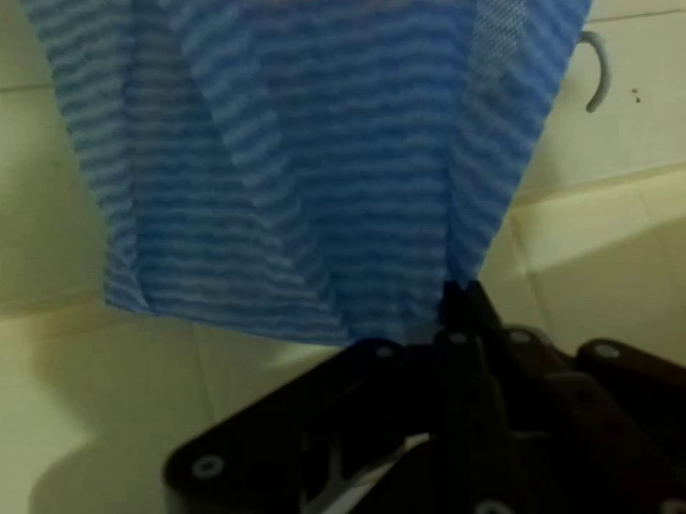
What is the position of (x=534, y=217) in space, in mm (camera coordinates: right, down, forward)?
(103, -21, 279)

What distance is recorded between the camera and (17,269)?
0.684 ft

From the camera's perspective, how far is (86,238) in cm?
21.6

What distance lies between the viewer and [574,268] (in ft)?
0.906

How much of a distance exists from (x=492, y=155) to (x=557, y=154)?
0.134m

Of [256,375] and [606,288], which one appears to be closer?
[256,375]

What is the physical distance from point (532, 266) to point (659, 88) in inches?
5.06

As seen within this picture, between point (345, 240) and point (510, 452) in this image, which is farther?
point (345, 240)

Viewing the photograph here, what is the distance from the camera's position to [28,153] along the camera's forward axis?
22.0 centimetres

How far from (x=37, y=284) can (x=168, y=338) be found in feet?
0.181

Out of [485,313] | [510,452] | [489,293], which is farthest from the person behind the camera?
[489,293]

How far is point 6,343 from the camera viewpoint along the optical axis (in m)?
0.220

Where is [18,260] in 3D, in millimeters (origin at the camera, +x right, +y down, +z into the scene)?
(-127, 1, 209)

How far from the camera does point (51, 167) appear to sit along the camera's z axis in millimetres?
220

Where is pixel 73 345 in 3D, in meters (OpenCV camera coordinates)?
(-0.114, 0.037, 0.225)

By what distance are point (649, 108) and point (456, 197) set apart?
19.5 centimetres

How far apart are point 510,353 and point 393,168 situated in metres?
0.067

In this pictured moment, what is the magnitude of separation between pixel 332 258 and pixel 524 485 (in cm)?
11.0

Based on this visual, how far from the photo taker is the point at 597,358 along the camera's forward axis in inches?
4.56

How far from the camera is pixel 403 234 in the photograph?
16.3cm

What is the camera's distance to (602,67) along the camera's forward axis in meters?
0.226

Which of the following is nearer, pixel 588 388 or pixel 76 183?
pixel 588 388

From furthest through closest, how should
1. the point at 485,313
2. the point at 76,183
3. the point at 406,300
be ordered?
1. the point at 76,183
2. the point at 406,300
3. the point at 485,313
